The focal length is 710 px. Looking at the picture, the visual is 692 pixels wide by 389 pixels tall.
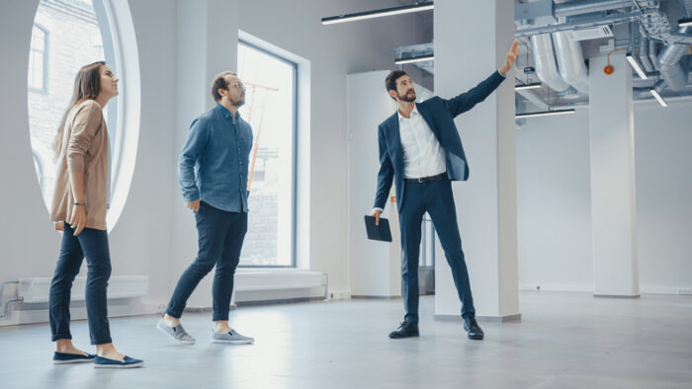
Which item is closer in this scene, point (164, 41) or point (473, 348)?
point (473, 348)

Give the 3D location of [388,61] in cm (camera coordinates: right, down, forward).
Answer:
(62, -197, 1049)

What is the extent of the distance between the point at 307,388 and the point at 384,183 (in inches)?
79.4

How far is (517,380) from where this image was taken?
2404 millimetres

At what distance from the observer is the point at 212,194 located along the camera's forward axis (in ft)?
11.7

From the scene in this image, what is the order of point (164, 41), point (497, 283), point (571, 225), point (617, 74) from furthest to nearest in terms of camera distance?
point (571, 225)
point (617, 74)
point (164, 41)
point (497, 283)

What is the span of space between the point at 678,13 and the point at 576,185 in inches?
179

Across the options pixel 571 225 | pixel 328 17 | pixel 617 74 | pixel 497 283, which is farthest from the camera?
pixel 571 225

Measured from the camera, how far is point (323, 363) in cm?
284

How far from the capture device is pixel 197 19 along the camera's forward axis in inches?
253

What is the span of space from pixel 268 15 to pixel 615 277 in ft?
19.5

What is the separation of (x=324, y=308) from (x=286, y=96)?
2.89 meters

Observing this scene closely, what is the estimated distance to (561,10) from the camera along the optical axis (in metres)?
7.94

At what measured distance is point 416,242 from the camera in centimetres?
398

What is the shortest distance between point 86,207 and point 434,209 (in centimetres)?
187

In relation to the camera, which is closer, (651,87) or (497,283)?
(497,283)

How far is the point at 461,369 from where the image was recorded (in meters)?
2.66

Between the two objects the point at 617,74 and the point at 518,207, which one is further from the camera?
the point at 518,207

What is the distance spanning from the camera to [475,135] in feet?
15.8

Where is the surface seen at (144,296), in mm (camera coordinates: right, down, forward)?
(-1676, 853, 5898)

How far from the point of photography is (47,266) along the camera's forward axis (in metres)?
5.14

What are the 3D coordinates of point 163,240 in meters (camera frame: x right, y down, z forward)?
(-1.60, 0.40, 6.21)

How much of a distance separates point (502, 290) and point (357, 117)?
4.88 m
